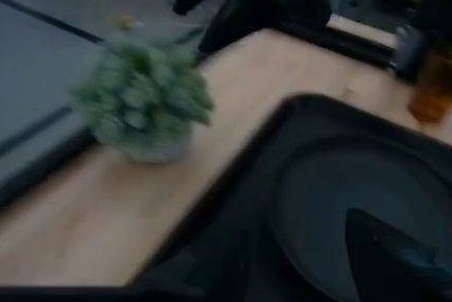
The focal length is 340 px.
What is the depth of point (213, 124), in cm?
50.0
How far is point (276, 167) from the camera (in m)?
0.453
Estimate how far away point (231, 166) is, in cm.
43.1
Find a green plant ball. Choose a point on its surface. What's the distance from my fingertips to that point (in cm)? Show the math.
Where the fingertips would meet: at (305, 227), depth ~ 11.0 cm
Green plant ball: at (141, 100), depth ~ 36.0 cm
Ahead = object depth - fingertip depth = 36.0 - 11.0 = 25.0 cm
Right of the fingertips ~ -15.2 cm
Down from the fingertips ~ -9.1 cm
Distance = sqrt(ahead**2 + right**2 + down**2) = sqrt(25.0**2 + (-15.2)**2 + (-9.1)**2) = 30.6 cm
